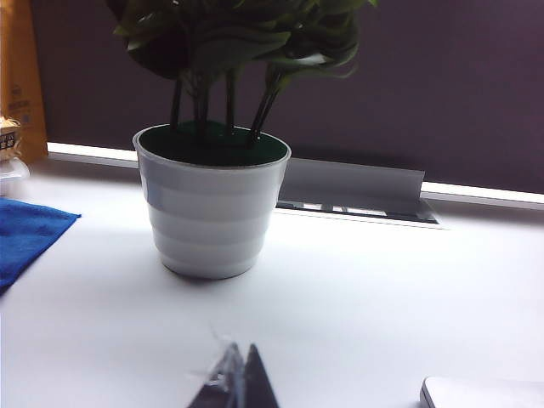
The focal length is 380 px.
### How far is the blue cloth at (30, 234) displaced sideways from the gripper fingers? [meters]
Left 0.281 m

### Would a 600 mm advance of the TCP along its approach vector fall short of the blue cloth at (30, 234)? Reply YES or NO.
NO

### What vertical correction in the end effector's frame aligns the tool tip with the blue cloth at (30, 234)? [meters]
Down 0.167 m

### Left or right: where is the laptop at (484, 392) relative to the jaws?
Right

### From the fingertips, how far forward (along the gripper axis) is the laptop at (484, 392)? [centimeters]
12.2 cm

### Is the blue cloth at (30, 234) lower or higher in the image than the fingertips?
Higher

